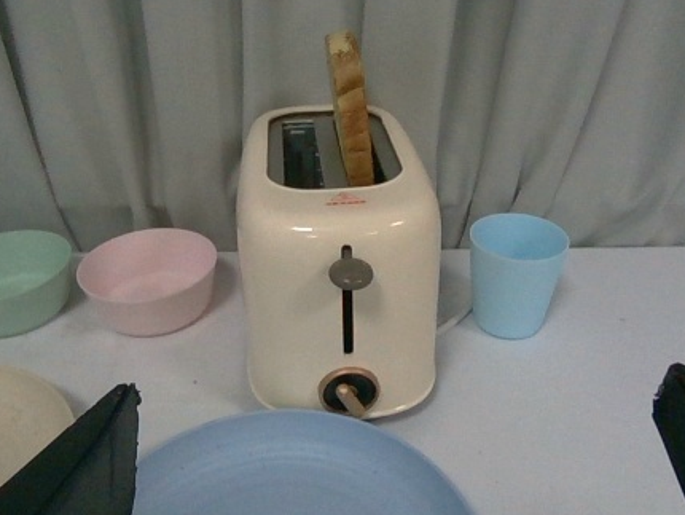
Input: Find the depth of the spot at (387, 150).
Output: about 44.7 cm
Input: Estimate how far the spot at (305, 276) lies from the spot at (633, 305) in the physical scene.
Output: about 33.7 cm
Input: Report the depth value at the spot at (513, 391).
Output: about 46.9 cm
Input: does the spot at (502, 512) sit further than 30 cm away from the lens
(Y/N)
Output: Y
